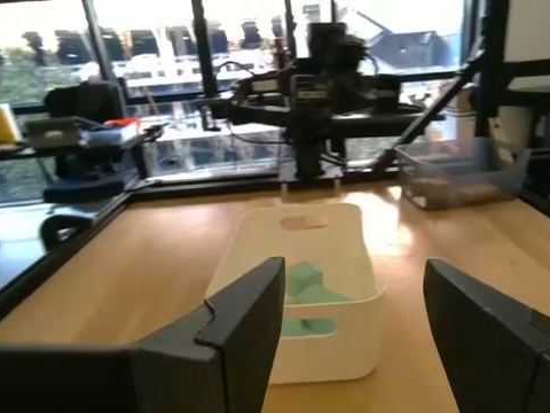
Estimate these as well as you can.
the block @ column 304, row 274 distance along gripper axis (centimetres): 25.2
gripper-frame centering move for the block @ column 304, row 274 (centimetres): 3.0 to the left and 14.5 down
